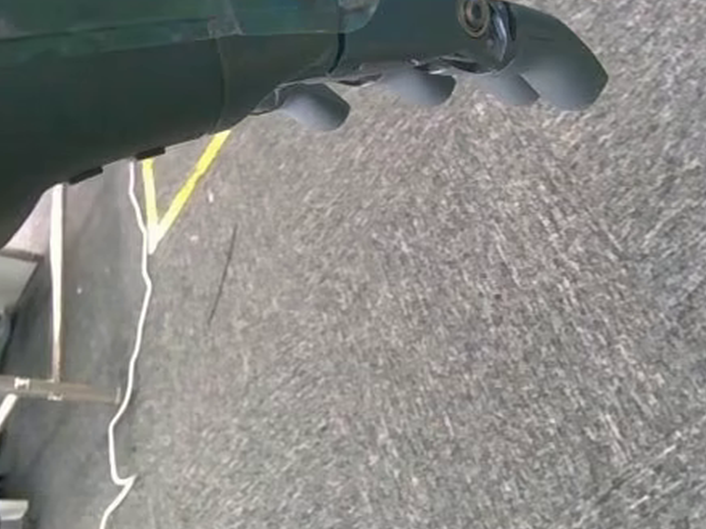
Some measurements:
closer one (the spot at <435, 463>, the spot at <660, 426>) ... the spot at <660, 426>
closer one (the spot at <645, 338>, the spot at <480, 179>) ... the spot at <645, 338>
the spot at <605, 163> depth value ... 27.9 cm
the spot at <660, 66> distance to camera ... 26.4 cm
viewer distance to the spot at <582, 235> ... 28.2 cm
